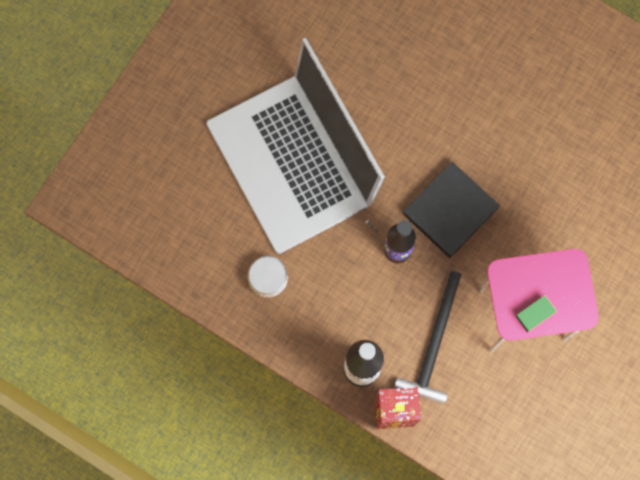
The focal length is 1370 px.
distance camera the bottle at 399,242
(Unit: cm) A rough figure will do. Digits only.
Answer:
281
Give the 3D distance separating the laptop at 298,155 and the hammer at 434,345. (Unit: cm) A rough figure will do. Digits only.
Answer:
51
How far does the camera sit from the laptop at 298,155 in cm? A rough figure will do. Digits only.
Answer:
301
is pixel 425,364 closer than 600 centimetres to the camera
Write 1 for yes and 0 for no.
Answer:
1
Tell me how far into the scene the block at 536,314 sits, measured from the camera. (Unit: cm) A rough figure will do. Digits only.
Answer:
265
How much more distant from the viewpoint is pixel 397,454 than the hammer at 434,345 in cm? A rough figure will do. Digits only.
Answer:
75
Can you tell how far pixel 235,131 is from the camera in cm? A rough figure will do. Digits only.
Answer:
302
